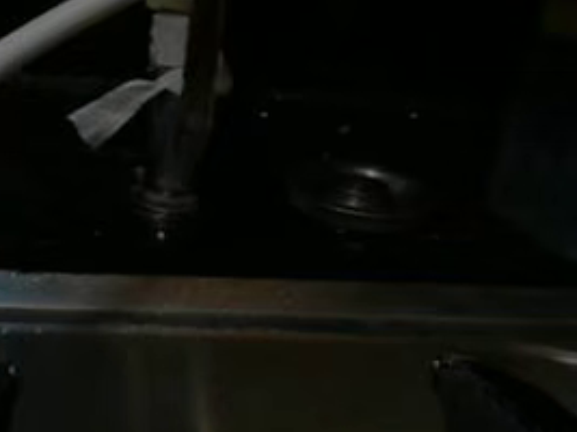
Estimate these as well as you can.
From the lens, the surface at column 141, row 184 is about forty-six centimetres away.
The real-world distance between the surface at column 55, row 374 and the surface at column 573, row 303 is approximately twenty-seven centimetres.
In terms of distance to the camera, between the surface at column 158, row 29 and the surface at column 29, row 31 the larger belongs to the surface at column 158, row 29.
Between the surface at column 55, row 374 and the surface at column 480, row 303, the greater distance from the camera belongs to the surface at column 480, row 303.
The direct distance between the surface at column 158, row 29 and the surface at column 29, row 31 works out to fourteen centimetres.
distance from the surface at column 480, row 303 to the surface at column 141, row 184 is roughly nineteen centimetres
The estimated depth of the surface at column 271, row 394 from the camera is forty-three centimetres.
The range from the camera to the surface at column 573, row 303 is forty-eight centimetres.
